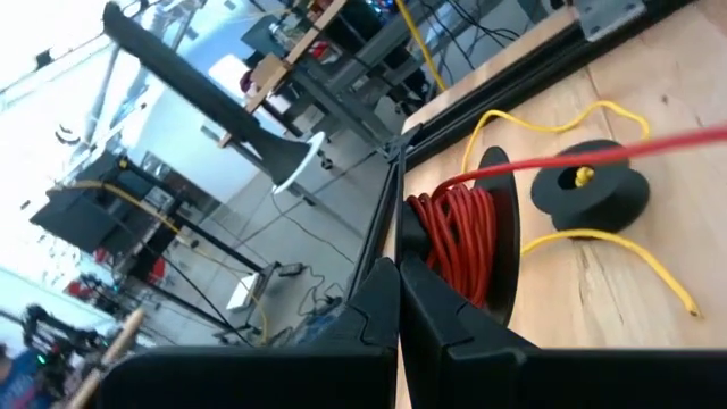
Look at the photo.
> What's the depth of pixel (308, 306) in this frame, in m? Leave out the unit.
2.16
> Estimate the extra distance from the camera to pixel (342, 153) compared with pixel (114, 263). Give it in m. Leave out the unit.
1.53
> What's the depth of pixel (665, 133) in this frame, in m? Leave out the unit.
0.27
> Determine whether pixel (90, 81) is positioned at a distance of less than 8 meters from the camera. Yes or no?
Yes
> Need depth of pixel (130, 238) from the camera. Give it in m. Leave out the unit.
2.25
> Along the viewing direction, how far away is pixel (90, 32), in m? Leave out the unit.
3.20
